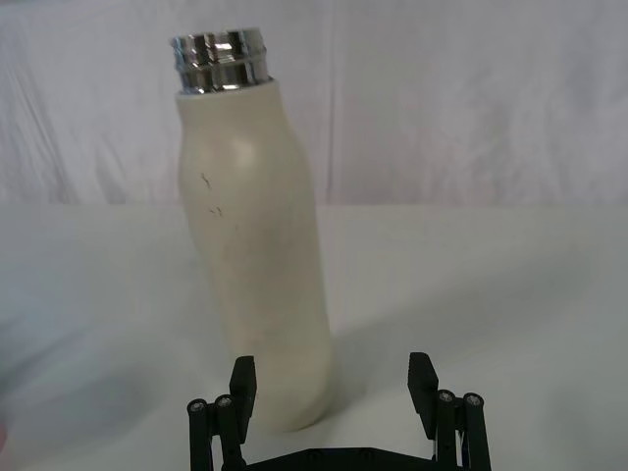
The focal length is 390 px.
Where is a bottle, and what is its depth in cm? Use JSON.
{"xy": [245, 183], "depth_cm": 16.6}
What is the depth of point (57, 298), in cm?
41.3
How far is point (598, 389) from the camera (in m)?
0.249
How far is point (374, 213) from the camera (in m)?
0.514
